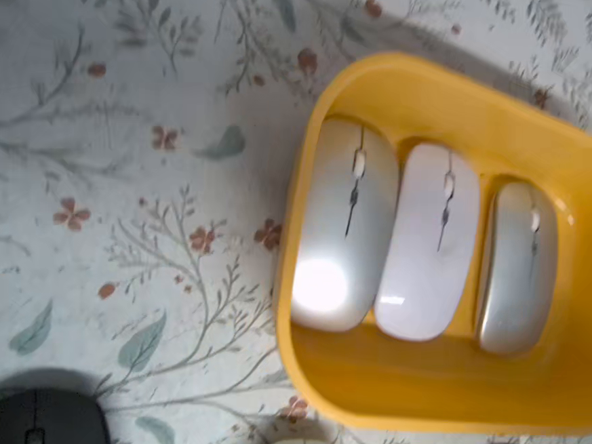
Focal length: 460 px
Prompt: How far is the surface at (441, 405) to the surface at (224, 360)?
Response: 12.0 centimeters

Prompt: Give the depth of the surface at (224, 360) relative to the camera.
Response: 24.8 centimeters

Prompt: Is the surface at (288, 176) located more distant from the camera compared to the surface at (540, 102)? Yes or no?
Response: no

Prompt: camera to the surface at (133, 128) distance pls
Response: 24.5 centimeters

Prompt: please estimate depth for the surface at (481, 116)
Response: 24.2 centimeters

